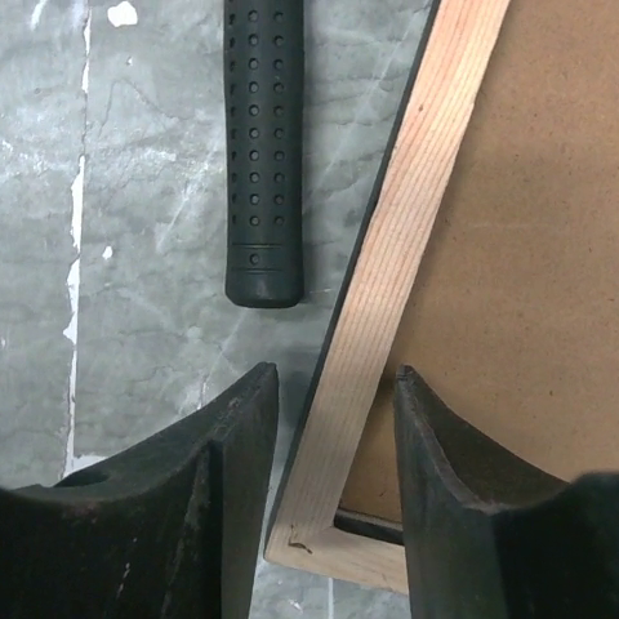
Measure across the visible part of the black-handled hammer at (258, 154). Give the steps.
Real size ≈ 1.8 cm
Opposite edges: (227, 154), (302, 154)
Apparent size = 302 - 227 = 75 px
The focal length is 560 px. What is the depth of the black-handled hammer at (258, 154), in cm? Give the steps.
Depth = focal length × real size / apparent size = 560 × 1.8 / 75 = 13.4 cm
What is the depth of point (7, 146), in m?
0.145
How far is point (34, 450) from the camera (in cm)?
16.0
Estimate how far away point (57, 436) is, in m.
0.160
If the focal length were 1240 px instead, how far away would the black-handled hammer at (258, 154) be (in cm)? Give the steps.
Depth = focal length × real size / apparent size = 1240 × 1.8 / 75 = 29.8 cm
